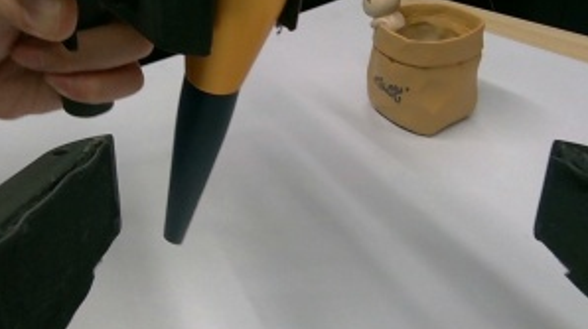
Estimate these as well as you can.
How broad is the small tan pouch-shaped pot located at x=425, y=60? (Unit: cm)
7.5 centimetres.

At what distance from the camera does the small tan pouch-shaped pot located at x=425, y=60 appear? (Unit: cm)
28.7 centimetres.

